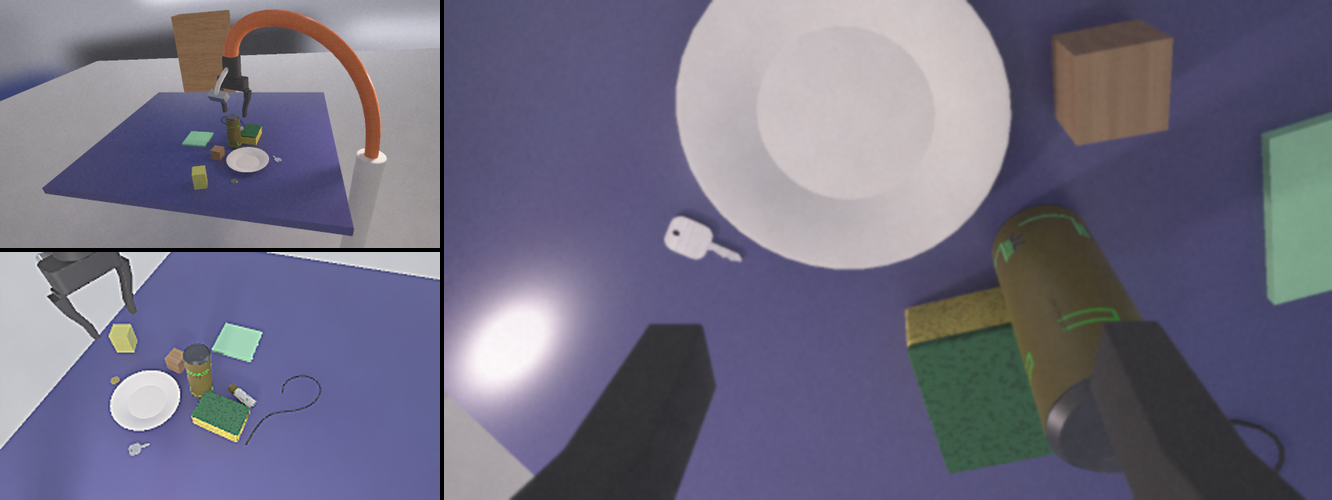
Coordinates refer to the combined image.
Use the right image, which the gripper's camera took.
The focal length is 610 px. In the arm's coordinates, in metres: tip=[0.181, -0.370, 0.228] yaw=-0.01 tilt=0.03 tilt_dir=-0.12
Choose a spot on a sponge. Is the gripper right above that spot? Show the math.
Sponge: at (975, 381)
Where the gripper would land: (888, 62)
Error right in the image ≈ 0.044 m
Error up in the image ≈ -0.165 m
Image right, in the arm's axes = (cos(yaw), sin(yaw)) = (cos(-0.01), sin(-0.01)) = (1.000, -0.010)
Image up, in the arm's axes = (-sin(yaw), cos(yaw)) = (0.010, 1.000)
Move = error right × image right + error up × image up = 0.044 × (1.000, -0.010) + (-0.165) × (0.010, 1.000) = (0.042, -0.165) m
Goal = tip + move = (0.181, -0.370) + (0.042, -0.165) = (0.223, -0.535) m
Length of the move = √(0.042² + (-0.165)²) = 0.170 m
Lined up (within 0.02 m)? 0.170 ≥ 0.02, so no
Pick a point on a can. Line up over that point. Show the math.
Can: at (1062, 324)
Where the gripper would land: (888, 62)
Error right in the image ≈ 0.066 m
Error up in the image ≈ -0.080 m
Image right, in the arm's axes = (cos(yaw), sin(yaw)) = (cos(-0.01), sin(-0.01)) = (1.000, -0.010)
Image up, in the arm's axes = (-sin(yaw), cos(yaw)) = (0.010, 1.000)
Move = error right × image right + error up × image up = 0.066 × (1.000, -0.010) + (-0.080) × (0.010, 1.000) = (0.065, -0.081) m
Goal = tip + move = (0.181, -0.370) + (0.065, -0.081) = (0.246, -0.451) m
Length of the move = √(0.065² + (-0.081)²) = 0.104 m
Lined up to begin with (within 0.02 m)? 0.104 ≥ 0.02, so no
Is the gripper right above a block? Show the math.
Block: at (1111, 80)
Where the gripper would land: (888, 62)
Error right in the image ≈ 0.092 m
Error up in the image ≈ -0.002 m
Image right, in the arm's axes = (cos(yaw), sin(yaw)) = (cos(-0.01), sin(-0.01)) = (1.000, -0.010)
Image up, in the arm's axes = (-sin(yaw), cos(yaw)) = (0.010, 1.000)
Move = error right × image right + error up × image up = 0.092 × (1.000, -0.010) + (-0.002) × (0.010, 1.000) = (0.092, -0.003) m
Goal = tip + move = (0.181, -0.370) + (0.092, -0.003) = (0.273, -0.373) m
Length of the move = √(0.092² + (-0.003)²) = 0.092 m
Lined up (within 0.02 m)? 0.092 ≥ 0.02, so no
